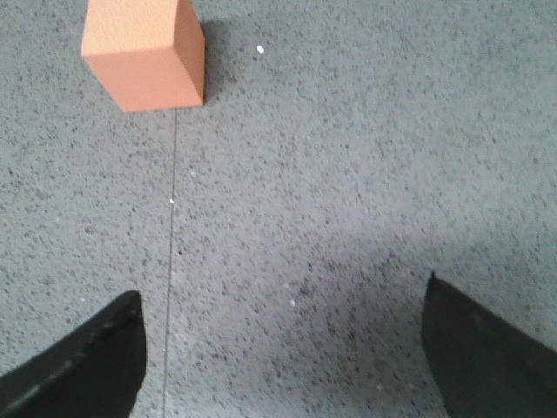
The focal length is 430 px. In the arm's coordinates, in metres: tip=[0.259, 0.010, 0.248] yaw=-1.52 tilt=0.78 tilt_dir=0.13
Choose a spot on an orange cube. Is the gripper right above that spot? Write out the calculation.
Orange cube: pixel (144, 45)
Spot straight below the gripper: (306, 355)
Error right in the picture ~ -0.088 m
Error up in the picture ~ 0.174 m
Picture right, in the arm's axes = (cos(yaw), sin(yaw)) = (cos(-1.52), sin(-1.52)) = (0.051, -0.999)
Picture up, in the arm's axes = (-sin(yaw), cos(yaw)) = (0.999, 0.051)
Move = error right * picture right + error up * picture up = -0.088 * (0.051, -0.999) + 0.174 * (0.999, 0.051) = (0.169, 0.097) m
Target = tip + move = (0.259, 0.010) + (0.169, 0.097) = (0.428, 0.107) m
Length of the move = sqrt(0.169**2 + 0.097**2) = 0.195 m
Lined up (within 0.02 m)? 0.195 >= 0.02, so no
